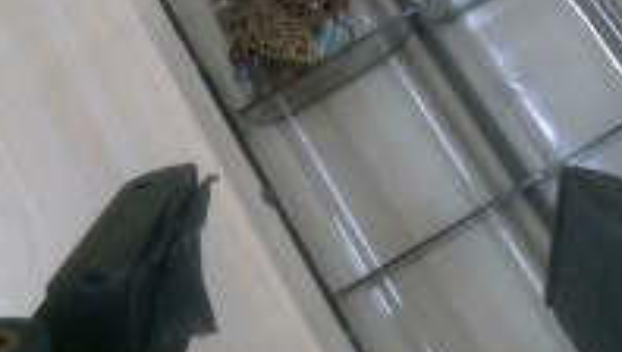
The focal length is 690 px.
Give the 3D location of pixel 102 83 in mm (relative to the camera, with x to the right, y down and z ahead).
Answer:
(-71, -32, 232)

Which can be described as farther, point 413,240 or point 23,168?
point 23,168

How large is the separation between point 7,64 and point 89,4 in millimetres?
36

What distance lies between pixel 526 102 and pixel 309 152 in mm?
69

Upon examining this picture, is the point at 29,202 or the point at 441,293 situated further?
the point at 29,202

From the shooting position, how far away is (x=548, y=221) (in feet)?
0.662

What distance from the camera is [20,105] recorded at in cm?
23.6

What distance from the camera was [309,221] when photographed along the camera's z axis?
213 mm

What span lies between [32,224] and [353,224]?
107 mm

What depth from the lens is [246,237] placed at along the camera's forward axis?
0.216m

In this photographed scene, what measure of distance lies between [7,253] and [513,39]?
0.586ft

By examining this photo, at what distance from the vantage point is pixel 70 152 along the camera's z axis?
23.0 centimetres

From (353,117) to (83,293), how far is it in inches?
6.13

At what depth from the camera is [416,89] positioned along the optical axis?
214mm

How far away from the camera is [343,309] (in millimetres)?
208

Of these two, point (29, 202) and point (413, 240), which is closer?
point (413, 240)

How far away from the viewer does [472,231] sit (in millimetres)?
205

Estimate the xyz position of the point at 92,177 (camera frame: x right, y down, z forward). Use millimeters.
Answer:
(-73, 0, 227)

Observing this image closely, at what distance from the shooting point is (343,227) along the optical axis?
211 millimetres

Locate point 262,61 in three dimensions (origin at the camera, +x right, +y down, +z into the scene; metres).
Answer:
(-0.015, -0.035, 0.211)

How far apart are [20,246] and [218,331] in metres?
0.074
